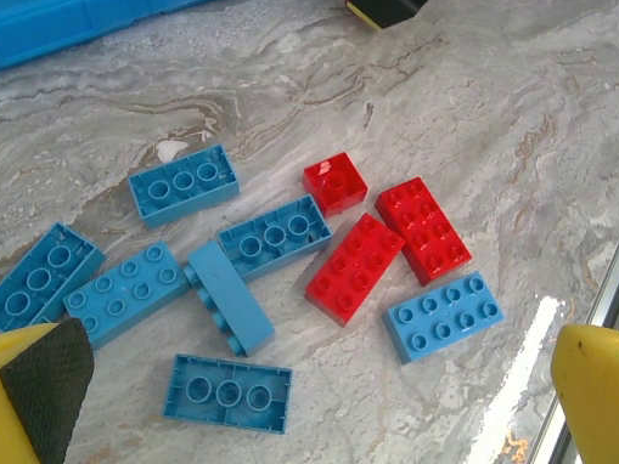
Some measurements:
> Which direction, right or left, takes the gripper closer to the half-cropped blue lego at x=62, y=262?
Left
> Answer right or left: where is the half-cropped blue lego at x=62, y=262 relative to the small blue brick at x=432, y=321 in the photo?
Left
